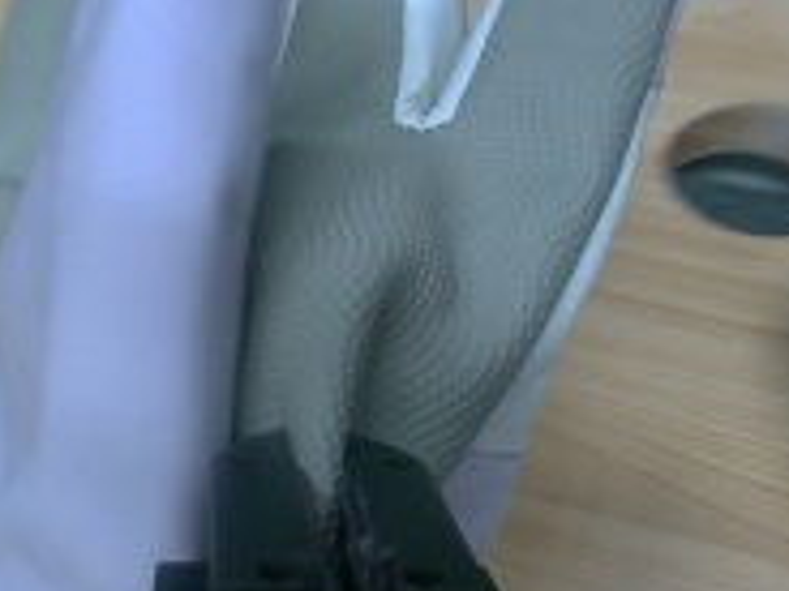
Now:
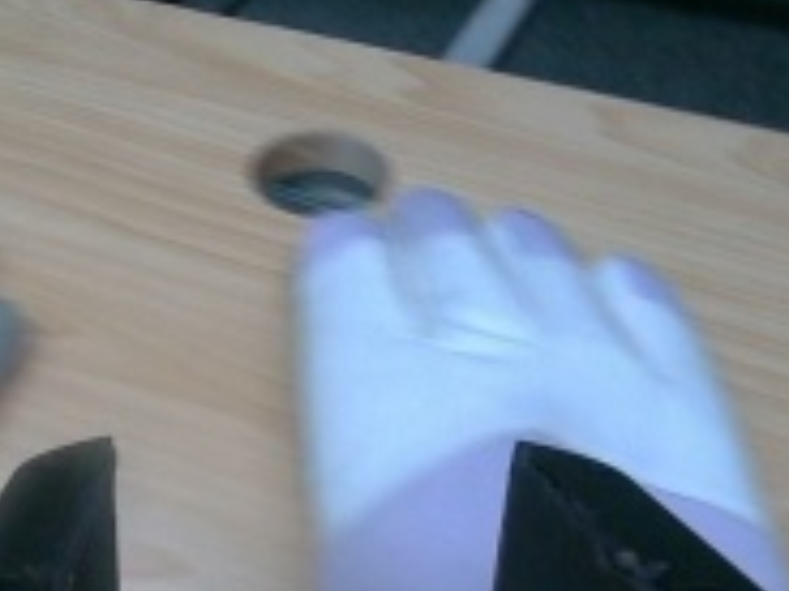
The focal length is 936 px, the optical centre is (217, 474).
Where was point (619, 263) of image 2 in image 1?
out of view
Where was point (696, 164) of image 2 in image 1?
out of view
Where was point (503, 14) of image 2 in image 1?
out of view
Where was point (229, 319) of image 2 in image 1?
[704, 402]
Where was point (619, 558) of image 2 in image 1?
on the gripper
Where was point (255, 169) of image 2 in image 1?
[668, 167]
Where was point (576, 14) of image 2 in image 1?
out of view
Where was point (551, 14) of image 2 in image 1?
out of view
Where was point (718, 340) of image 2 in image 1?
out of view
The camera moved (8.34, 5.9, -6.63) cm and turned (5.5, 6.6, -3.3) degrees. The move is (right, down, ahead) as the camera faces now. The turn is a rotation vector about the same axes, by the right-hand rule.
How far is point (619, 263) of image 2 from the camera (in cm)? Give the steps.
In image 1: out of view, so can't triangulate
Depth by eye ≈ 26.2 cm
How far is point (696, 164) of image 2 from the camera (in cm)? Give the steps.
In image 1: out of view, so can't triangulate
Depth by eye ≈ 32.9 cm
